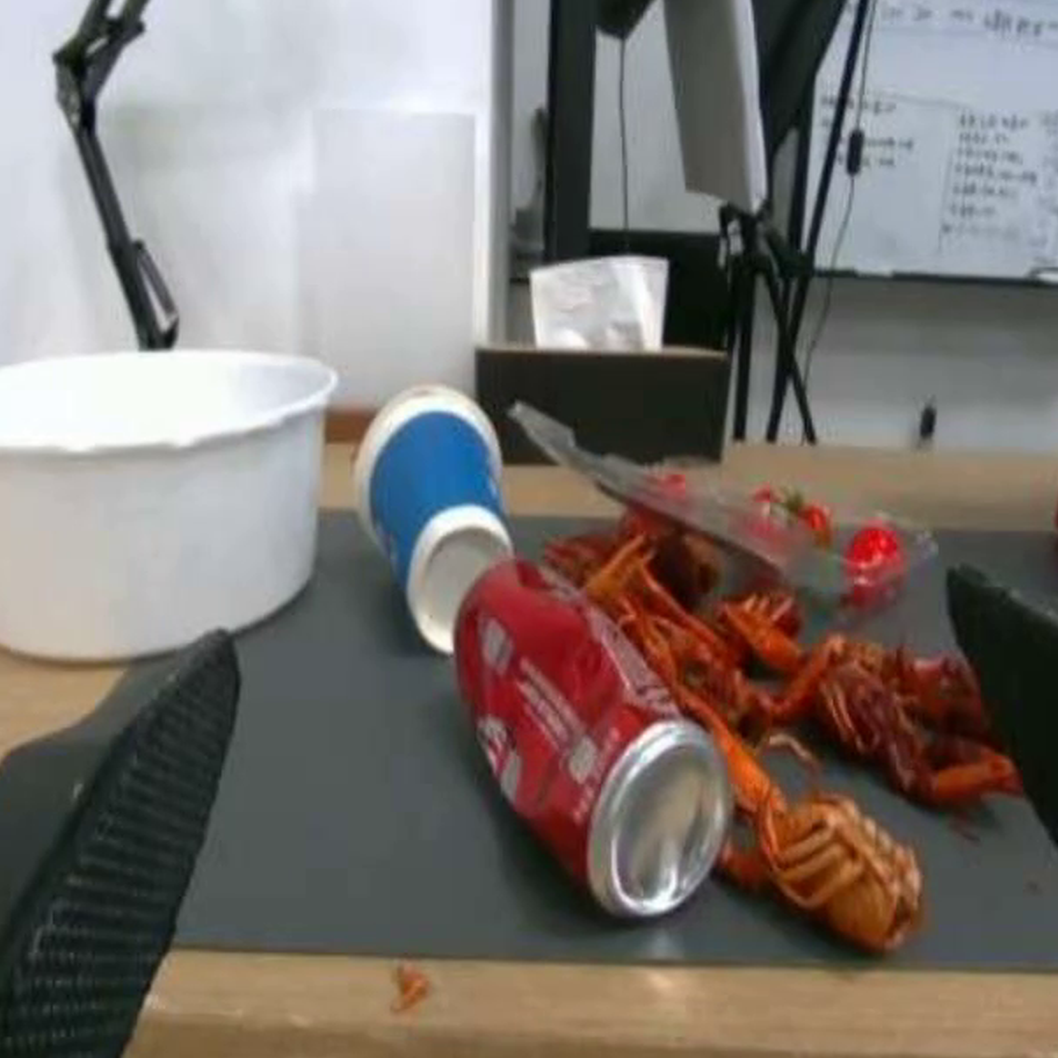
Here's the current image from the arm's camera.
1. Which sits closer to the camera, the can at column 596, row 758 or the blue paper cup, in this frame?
the can
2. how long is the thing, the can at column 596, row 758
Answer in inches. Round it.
5 inches
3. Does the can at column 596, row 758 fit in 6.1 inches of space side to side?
yes
